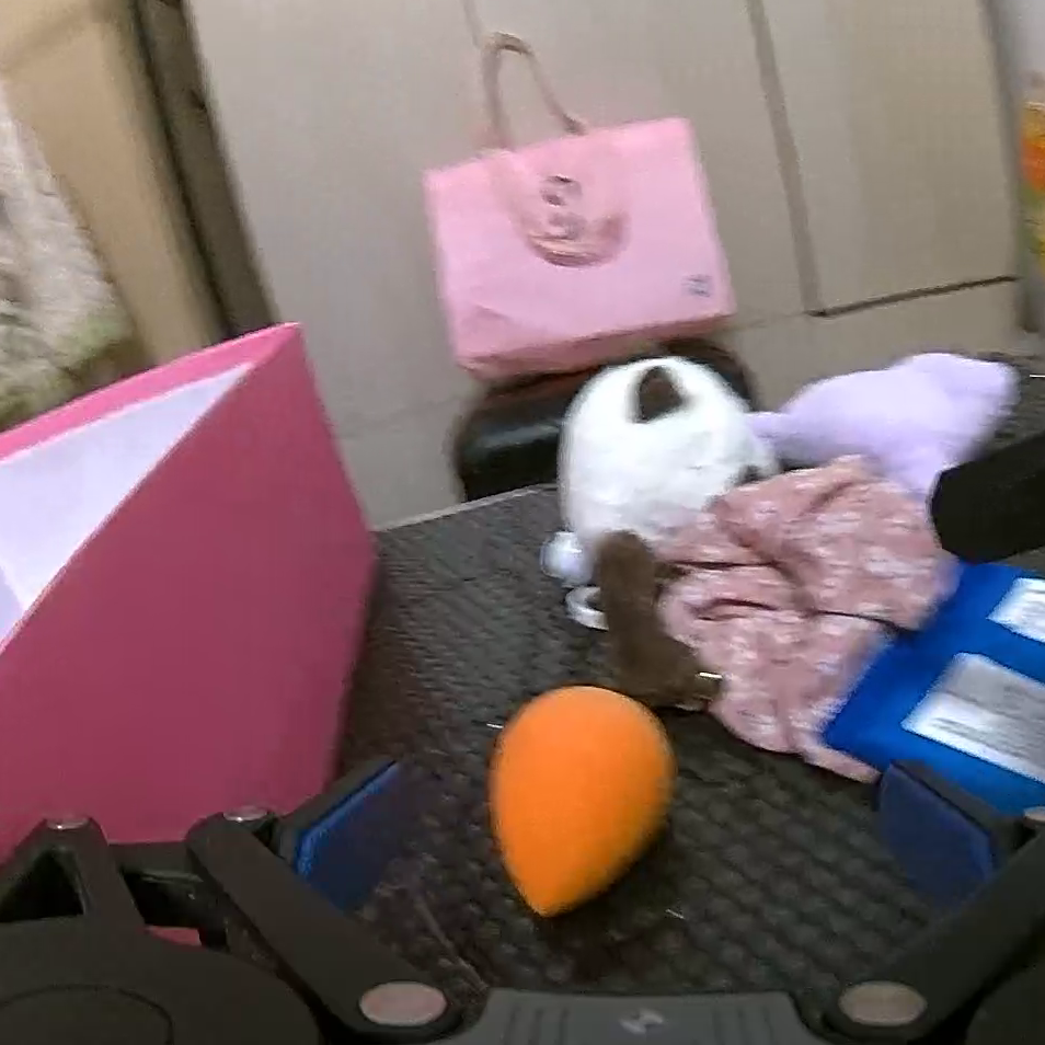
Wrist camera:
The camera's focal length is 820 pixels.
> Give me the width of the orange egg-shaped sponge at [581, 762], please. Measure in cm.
4.5 centimeters
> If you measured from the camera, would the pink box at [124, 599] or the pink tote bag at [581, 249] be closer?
the pink box
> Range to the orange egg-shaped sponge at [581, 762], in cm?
17.2 centimeters
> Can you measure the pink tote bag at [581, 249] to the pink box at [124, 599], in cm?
82.3 centimeters
